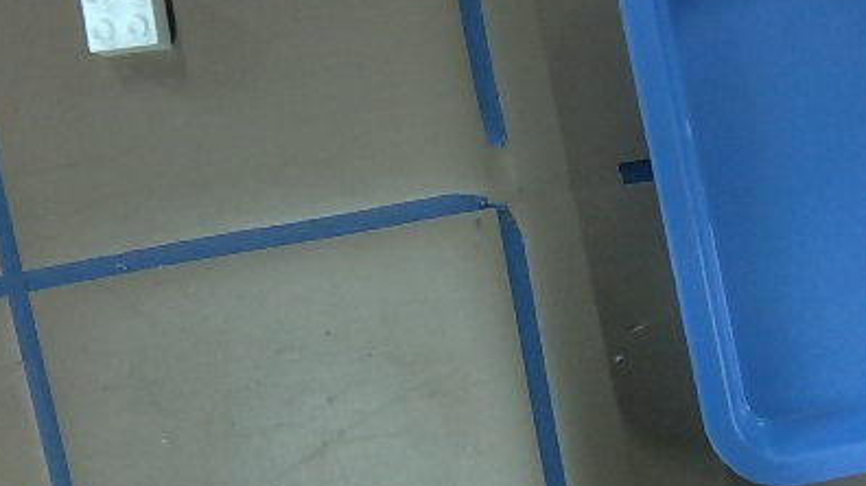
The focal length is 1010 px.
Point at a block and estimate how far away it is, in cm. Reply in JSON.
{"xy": [125, 7], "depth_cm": 43.7}
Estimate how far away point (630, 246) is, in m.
0.459
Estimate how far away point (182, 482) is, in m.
0.476
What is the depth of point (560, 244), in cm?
45.9
